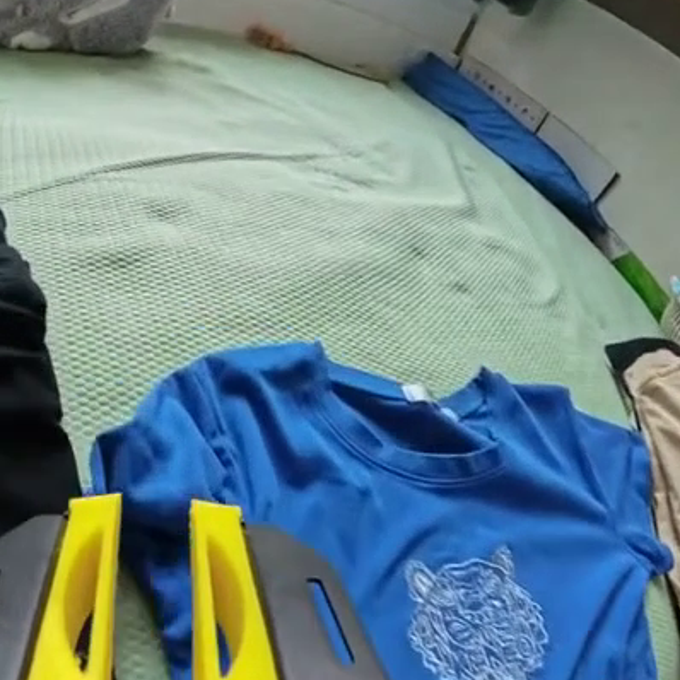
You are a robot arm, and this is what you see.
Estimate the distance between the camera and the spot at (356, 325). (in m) 0.426
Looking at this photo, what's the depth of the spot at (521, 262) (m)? 0.737
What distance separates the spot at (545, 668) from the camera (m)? 0.280
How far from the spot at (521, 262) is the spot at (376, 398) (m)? 0.486
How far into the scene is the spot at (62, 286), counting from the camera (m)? 0.300
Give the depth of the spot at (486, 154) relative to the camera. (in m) 1.246
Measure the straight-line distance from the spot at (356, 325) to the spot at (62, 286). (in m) 0.236
